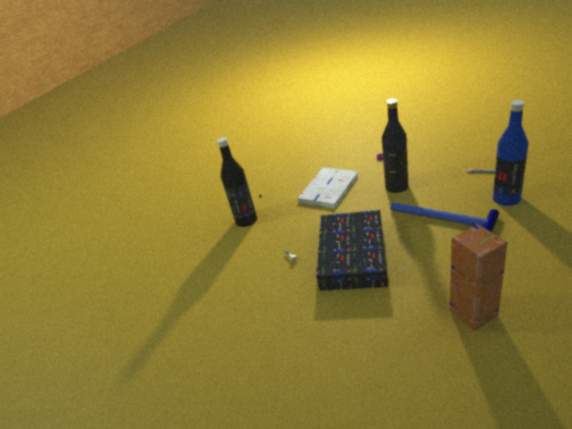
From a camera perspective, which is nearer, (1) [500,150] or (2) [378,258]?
(2) [378,258]

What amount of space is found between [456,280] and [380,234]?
0.950ft

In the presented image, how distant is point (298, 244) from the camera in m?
1.321

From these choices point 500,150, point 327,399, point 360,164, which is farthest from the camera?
point 360,164

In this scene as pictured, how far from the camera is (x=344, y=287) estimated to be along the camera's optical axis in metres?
1.131

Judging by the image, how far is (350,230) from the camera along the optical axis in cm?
124.0

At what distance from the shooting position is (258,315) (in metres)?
1.121

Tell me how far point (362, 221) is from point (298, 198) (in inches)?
11.78

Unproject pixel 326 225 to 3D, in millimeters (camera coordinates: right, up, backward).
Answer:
(118, -32, -1278)

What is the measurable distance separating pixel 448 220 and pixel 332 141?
0.693 meters

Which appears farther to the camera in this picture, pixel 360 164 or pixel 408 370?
pixel 360 164

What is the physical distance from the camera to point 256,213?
57.57 inches

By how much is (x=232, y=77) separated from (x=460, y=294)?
222.5 centimetres

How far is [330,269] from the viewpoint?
112.8 cm

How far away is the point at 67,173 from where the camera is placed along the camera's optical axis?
6.786 feet

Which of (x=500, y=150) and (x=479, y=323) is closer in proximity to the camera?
(x=479, y=323)

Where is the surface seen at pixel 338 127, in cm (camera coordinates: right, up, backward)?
(22.7, 37.8, -191.4)

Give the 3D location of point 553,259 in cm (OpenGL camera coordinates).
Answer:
(65.8, -11.1, -108.4)

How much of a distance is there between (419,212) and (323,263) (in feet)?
1.182

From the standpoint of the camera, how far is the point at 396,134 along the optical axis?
52.15 inches

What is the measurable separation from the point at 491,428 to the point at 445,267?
0.421 meters

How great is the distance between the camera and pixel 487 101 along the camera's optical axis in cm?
184.0

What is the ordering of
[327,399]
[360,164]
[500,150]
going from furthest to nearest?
[360,164] → [500,150] → [327,399]
